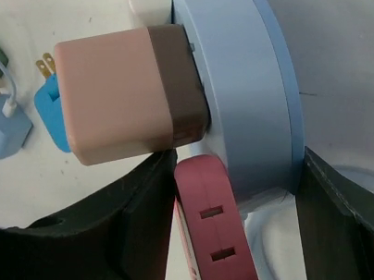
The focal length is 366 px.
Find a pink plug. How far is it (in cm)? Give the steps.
Location: (113, 101)
Opposite edges: (62, 106), (198, 79)
Span in the image = sqrt((198 - 62)^2 + (106 - 79)^2) = 139 px
Physical span ≈ 4.5 cm
Distance = focal length * physical span / span in the image = 366 * 4.5 / 139 = 11.8 cm
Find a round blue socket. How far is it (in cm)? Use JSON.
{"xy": [246, 68], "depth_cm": 11.9}
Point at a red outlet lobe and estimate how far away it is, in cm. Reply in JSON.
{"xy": [219, 263], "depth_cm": 10.3}
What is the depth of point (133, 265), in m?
0.077
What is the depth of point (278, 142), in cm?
12.1
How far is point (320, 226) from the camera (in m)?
0.094
